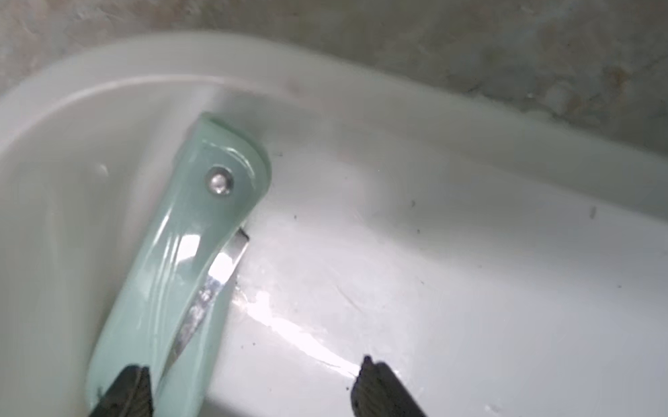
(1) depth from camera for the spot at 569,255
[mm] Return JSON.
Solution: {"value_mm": 128}
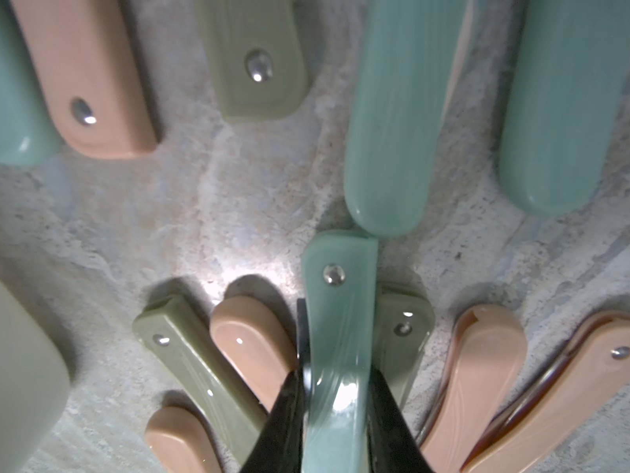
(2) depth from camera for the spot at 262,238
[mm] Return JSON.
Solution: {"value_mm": 84}
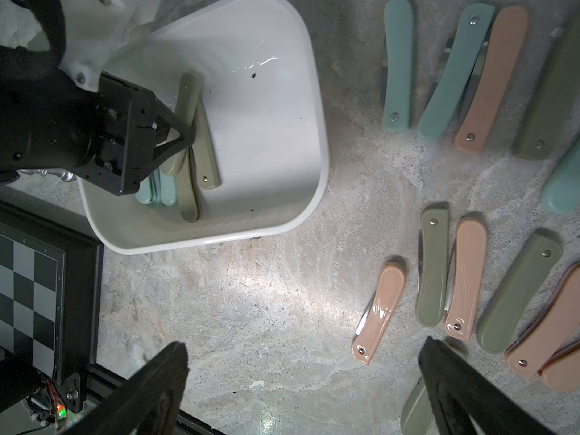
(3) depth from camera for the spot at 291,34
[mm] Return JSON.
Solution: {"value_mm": 182}
